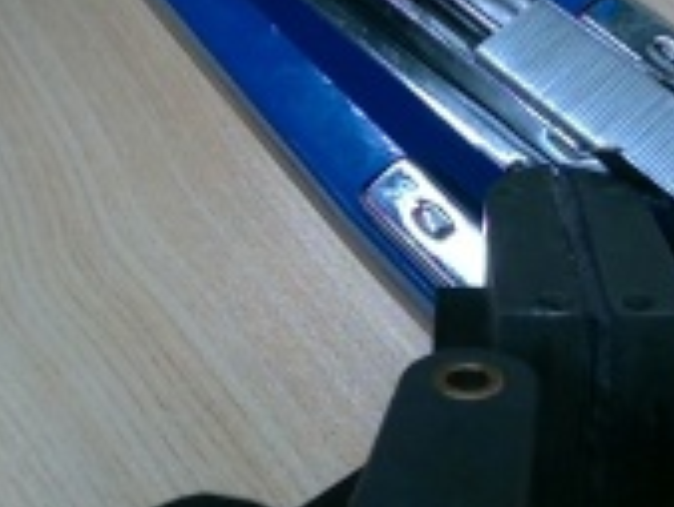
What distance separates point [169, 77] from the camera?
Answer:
Around 16.1 cm
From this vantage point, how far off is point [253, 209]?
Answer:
Around 14.5 cm
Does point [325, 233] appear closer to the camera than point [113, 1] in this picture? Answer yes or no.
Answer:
Yes
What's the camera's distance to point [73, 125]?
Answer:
Around 16.0 cm
